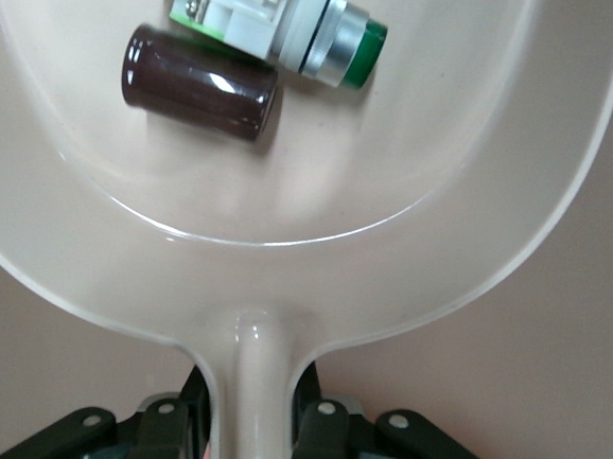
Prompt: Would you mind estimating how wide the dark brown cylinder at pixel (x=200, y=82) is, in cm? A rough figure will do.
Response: Approximately 3 centimeters

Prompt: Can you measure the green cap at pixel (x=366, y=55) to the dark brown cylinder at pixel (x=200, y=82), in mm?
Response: Approximately 70 millimeters

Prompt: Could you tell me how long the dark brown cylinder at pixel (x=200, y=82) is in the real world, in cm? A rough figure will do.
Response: Approximately 6 centimeters

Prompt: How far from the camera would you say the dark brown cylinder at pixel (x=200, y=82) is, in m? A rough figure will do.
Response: Approximately 0.18 meters

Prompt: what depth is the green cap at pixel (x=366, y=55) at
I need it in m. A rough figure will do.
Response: Approximately 0.16 meters

